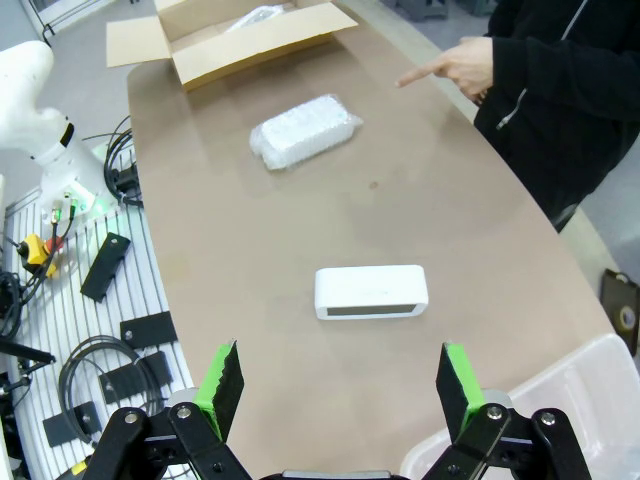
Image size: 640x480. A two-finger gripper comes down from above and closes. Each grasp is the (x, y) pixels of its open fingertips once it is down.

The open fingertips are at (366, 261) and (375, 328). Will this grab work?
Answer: Yes

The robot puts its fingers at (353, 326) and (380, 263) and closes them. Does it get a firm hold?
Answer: Yes

